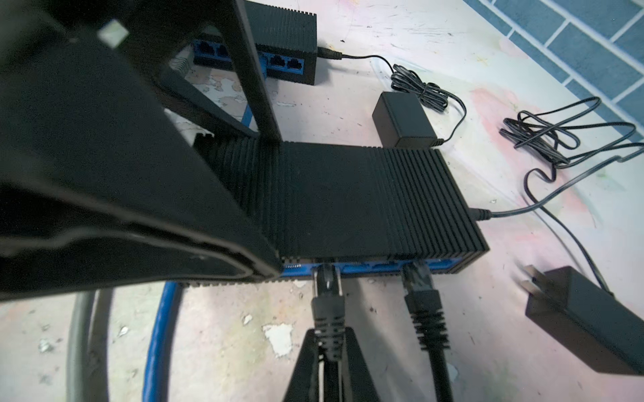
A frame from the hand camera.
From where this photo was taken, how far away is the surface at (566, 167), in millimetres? Estimated at 237 millimetres.
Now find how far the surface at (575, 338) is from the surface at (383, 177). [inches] About 5.8 inches.
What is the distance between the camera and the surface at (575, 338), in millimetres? 135 millimetres.
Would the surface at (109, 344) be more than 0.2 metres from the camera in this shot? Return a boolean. False
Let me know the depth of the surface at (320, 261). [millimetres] Its depth is about 98 millimetres.
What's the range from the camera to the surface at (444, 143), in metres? The surface at (444, 143) sits about 0.217 metres away.
